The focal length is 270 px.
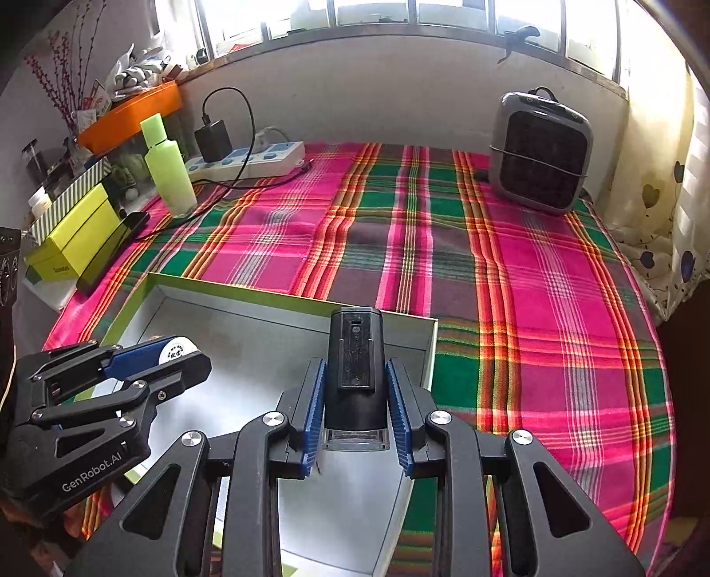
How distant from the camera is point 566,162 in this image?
0.194 m

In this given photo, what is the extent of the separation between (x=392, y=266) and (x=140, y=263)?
0.303 m

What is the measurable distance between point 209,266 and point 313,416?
0.703 ft

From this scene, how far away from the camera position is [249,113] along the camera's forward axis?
45.1cm

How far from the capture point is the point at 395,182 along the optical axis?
0.305 meters

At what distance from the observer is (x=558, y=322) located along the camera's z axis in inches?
6.57

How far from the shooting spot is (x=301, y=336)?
181 millimetres

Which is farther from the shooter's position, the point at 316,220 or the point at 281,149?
the point at 281,149

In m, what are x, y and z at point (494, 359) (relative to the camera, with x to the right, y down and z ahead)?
(0.092, 0.040, 0.157)

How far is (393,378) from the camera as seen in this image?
10.3cm

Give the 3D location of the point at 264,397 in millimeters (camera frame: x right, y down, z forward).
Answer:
(-55, 62, 157)

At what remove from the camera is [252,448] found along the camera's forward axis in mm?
64

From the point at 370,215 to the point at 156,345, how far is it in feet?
0.717

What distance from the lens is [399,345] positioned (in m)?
0.168

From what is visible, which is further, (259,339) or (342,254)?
(342,254)

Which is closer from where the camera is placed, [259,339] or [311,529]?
[311,529]

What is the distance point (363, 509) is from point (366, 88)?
1.829ft
